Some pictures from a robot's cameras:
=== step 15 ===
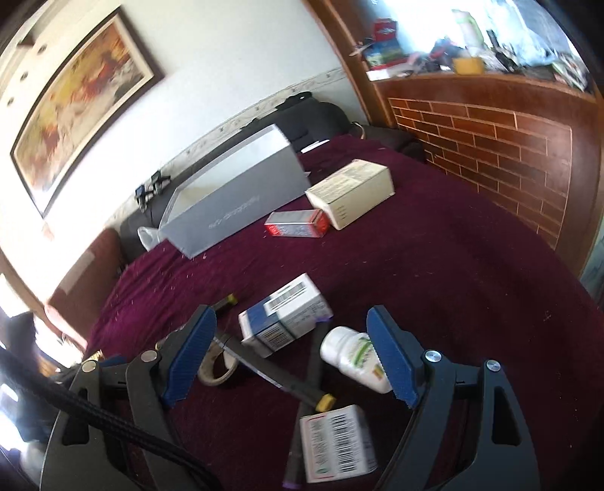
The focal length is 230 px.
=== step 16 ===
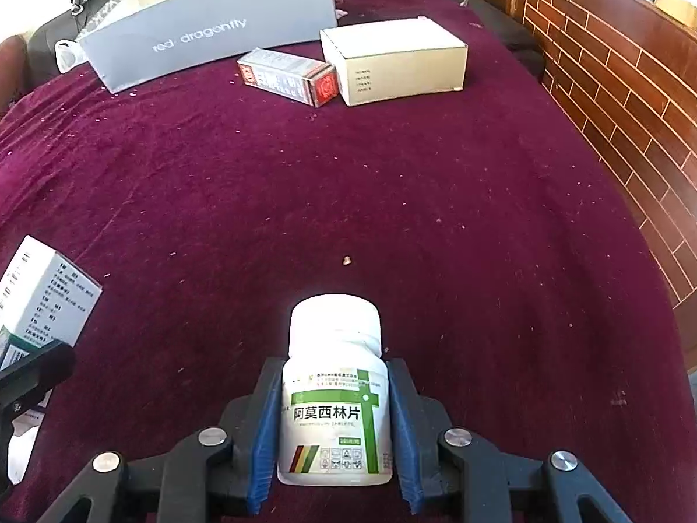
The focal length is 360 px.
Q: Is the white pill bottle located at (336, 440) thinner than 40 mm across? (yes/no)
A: Yes.
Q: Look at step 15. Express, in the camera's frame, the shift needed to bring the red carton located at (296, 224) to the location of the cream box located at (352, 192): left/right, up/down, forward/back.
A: Right: 68 mm / up: 37 mm / back: 34 mm.
